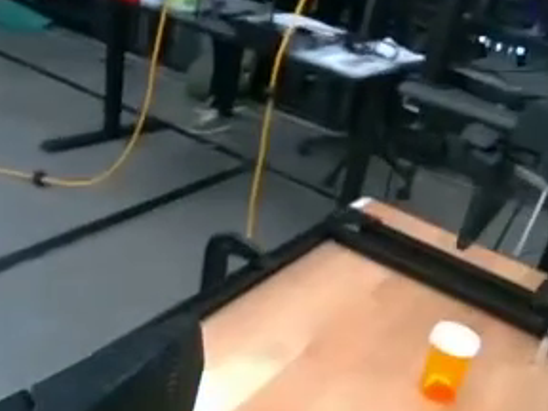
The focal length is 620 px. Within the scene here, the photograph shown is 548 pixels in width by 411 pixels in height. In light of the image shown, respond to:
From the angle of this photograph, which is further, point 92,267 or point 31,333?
point 92,267

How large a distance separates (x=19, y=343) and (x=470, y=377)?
1.569 meters

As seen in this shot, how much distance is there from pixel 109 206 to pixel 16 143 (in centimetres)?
71.6

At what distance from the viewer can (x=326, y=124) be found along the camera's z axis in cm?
369.0

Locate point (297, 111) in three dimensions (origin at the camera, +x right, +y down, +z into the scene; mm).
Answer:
(156, -566, 3764)

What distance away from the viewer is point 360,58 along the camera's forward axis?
2272 mm

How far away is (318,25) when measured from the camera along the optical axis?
2633 millimetres

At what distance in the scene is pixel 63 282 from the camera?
7.082ft

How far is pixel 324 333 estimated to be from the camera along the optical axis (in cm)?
64.5

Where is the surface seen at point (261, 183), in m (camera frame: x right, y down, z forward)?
(-0.051, -0.107, 3.140)

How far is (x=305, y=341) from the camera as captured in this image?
24.67 inches

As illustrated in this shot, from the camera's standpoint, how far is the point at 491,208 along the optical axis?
49.5cm

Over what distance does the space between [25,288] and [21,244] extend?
27.6 cm

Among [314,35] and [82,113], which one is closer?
[314,35]

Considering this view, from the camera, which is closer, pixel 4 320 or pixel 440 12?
pixel 440 12

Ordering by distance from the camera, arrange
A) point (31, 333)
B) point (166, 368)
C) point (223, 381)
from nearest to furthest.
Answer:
1. point (166, 368)
2. point (223, 381)
3. point (31, 333)

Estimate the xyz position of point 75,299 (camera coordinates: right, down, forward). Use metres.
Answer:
(-0.643, 0.311, 2.082)

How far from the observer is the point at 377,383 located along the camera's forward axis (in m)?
0.585

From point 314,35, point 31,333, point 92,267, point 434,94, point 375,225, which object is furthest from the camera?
point 314,35

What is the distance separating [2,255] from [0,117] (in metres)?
1.316

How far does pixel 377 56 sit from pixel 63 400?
94.05 inches

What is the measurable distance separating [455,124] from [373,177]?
2.314 meters

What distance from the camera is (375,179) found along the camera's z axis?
3387mm
